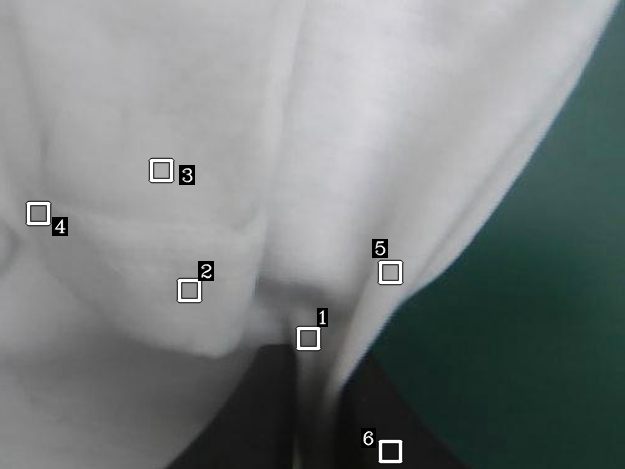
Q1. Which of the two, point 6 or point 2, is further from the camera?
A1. Point 2 lies farther out.

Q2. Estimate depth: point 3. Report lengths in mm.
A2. Maybe 98 mm.

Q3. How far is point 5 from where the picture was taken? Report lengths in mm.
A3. About 104 mm.

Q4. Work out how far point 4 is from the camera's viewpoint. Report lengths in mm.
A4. Maybe 103 mm.

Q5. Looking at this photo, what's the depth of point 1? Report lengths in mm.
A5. Roughly 112 mm from the viewpoint.

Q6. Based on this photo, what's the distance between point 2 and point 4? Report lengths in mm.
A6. My estimate is 28 mm.

